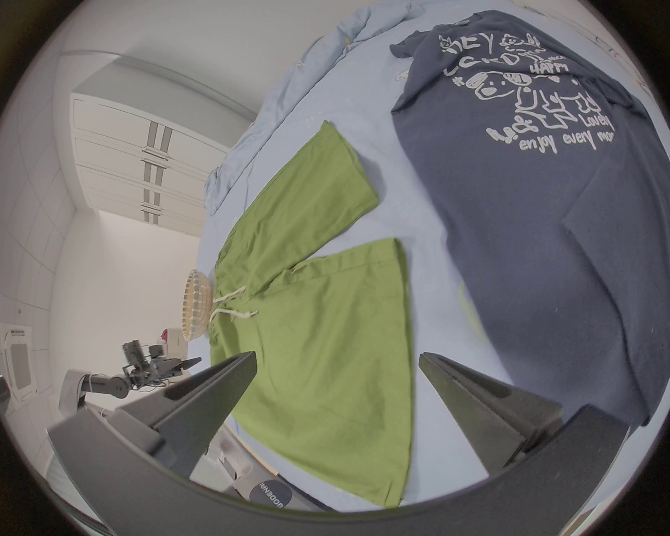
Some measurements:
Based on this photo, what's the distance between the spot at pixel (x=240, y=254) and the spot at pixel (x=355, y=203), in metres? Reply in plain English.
The spot at pixel (x=355, y=203) lies at a distance from the spot at pixel (x=240, y=254) of about 0.301 m.
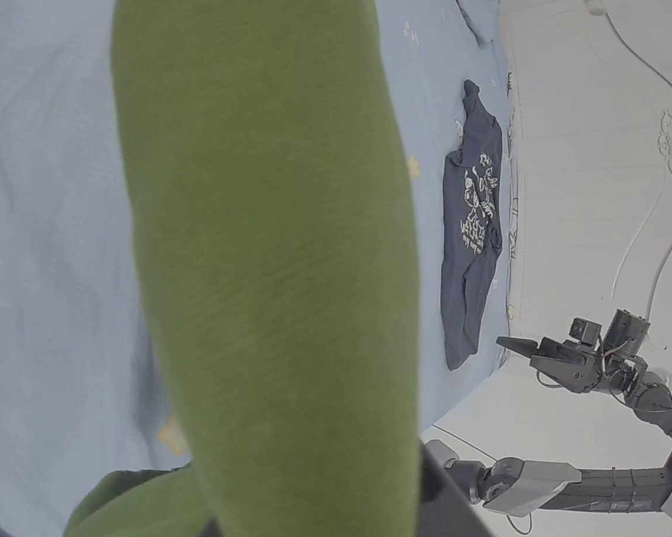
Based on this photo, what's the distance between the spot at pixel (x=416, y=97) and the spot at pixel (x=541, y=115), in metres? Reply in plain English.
The spot at pixel (x=541, y=115) lies at a distance from the spot at pixel (x=416, y=97) of about 0.762 m.
